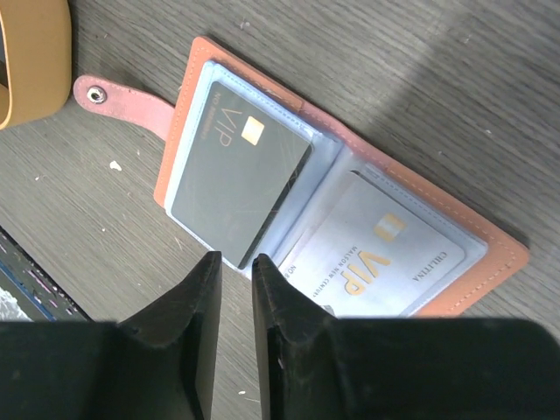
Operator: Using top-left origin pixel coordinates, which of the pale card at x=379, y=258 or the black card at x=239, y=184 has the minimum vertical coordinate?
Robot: The black card.
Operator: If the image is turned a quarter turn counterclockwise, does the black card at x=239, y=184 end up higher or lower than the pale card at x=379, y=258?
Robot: Lower.
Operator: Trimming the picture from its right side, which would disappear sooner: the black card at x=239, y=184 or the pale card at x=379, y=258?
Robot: The pale card.
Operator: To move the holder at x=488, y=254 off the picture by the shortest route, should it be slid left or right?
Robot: Right.
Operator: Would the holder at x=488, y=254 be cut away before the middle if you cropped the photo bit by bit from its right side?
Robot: Yes.
